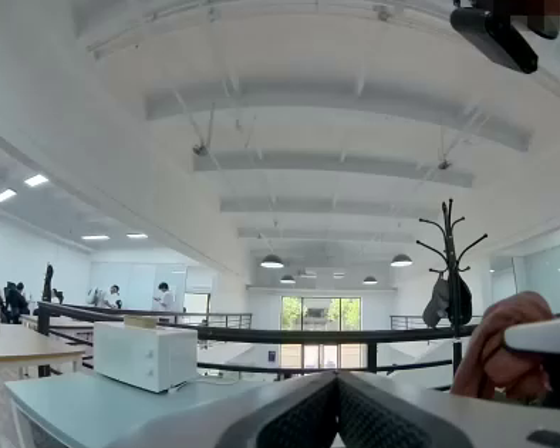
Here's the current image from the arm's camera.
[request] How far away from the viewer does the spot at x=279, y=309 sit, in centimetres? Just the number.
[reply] 602.2
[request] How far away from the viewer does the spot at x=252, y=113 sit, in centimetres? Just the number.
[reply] 312.5
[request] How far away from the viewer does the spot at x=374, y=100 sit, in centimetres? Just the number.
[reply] 256.5
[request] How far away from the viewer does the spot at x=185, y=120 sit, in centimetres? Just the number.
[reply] 313.9
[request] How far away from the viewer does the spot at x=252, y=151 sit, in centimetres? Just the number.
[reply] 390.6
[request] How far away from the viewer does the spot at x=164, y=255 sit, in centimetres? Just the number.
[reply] 554.8
